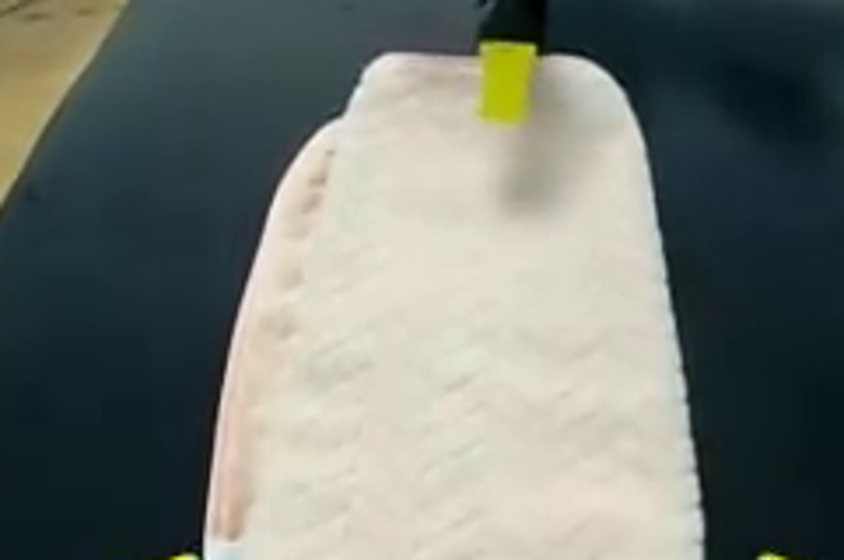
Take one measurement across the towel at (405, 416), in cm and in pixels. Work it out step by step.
Physical size ~ 20.5 cm
Edges: (222, 416), (684, 416)
Size in pixels = 684 - 222 = 462 px
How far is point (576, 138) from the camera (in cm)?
39.4
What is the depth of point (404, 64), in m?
0.419
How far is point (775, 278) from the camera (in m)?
0.387
